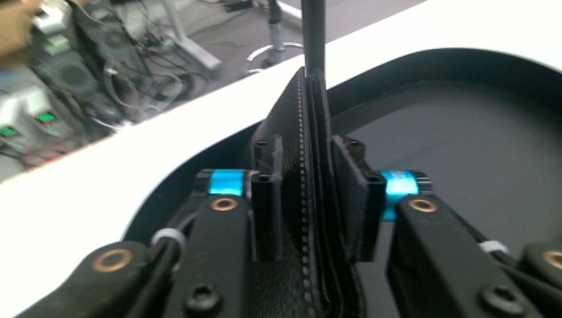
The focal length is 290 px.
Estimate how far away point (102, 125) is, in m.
1.224
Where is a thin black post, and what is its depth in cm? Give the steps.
Location: (310, 28)
Edge pixels: (304, 37), (325, 37)
Span in the image = 325 − 304 = 21 px
Real span ≈ 1.0 cm
Distance from the camera = focal length × real span ÷ span in the image = 290 × 1.0 ÷ 21 = 13.8 cm
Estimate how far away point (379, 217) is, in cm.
8.2
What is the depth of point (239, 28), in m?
1.664
